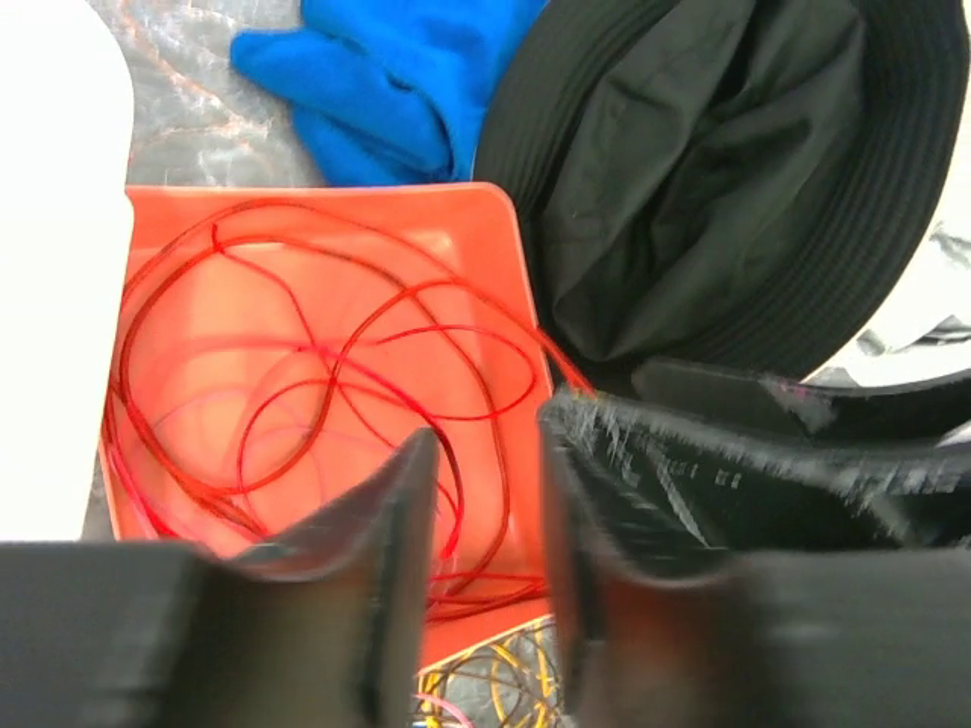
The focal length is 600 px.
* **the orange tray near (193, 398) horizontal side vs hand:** left
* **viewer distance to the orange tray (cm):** 25
